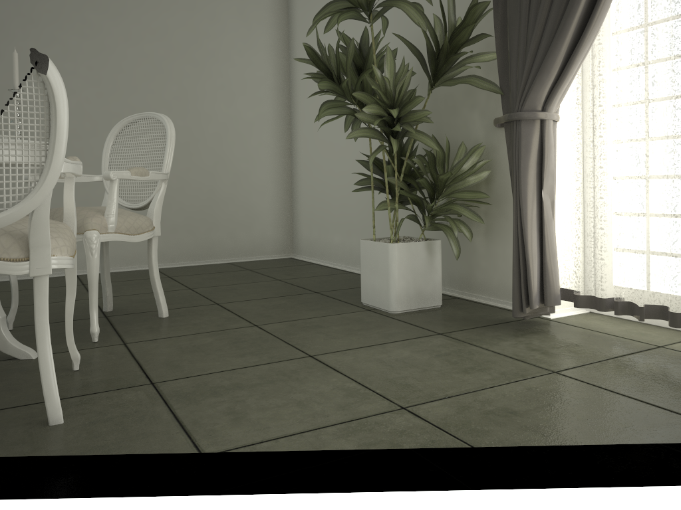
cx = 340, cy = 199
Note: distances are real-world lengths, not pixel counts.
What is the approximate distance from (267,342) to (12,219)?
118 cm

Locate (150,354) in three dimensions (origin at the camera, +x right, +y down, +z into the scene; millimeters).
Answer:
(-742, 606, 2296)

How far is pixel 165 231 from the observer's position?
487 centimetres

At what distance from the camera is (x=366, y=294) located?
3138mm

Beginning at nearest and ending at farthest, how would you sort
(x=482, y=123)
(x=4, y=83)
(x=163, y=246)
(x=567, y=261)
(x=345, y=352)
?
(x=345, y=352) → (x=567, y=261) → (x=482, y=123) → (x=4, y=83) → (x=163, y=246)

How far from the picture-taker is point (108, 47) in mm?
4647

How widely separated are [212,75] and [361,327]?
3.13 meters

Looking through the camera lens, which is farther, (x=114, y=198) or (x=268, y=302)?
(x=268, y=302)

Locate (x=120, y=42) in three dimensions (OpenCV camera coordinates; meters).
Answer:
(-1.76, -1.25, 4.69)

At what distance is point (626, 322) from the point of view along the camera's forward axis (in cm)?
267

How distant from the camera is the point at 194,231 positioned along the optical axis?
4.99m

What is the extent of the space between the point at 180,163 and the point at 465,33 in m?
2.98

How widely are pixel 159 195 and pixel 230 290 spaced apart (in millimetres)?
980

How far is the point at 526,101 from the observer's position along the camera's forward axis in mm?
2466

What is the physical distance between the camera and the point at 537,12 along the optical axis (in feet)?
8.10

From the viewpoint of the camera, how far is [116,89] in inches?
184

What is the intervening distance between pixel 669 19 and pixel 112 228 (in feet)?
7.93

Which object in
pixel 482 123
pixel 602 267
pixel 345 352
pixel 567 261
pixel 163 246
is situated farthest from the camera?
pixel 163 246

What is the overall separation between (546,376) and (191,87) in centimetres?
391

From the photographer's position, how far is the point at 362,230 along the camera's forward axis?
4.32m

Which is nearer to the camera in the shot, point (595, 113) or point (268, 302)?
point (595, 113)

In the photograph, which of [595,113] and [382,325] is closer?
[595,113]

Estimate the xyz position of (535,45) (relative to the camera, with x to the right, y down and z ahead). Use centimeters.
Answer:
(81, -64, 243)
